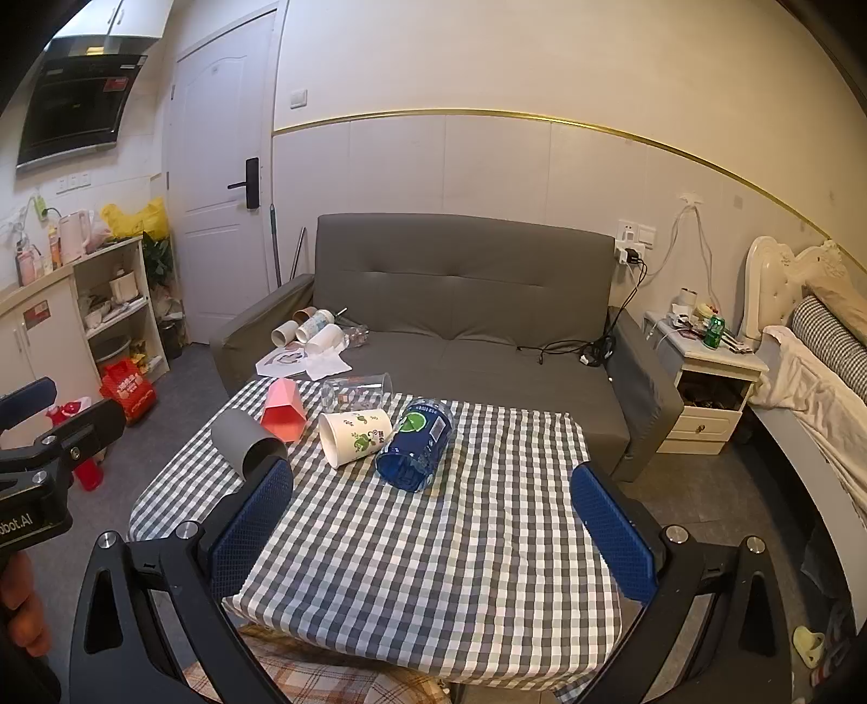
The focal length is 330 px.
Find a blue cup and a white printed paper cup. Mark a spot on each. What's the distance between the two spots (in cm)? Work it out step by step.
Blue cup: at (418, 444), depth ≈ 37.0 cm
White printed paper cup: at (355, 436), depth ≈ 39.2 cm
Gap in the image plane ≈ 7.7 cm
Depth gap = 39.2 − 37.0 = 2.2 cm
Distance = √(gap in the image plane² + depth gap²) = √(7.7² + 2.2²) = 8.0 cm
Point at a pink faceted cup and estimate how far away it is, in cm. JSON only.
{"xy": [285, 412], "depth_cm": 42.7}
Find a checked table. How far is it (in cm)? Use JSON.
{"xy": [434, 569], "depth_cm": 29.0}
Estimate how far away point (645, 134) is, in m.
0.873
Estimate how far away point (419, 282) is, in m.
1.229
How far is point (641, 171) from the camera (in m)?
0.955
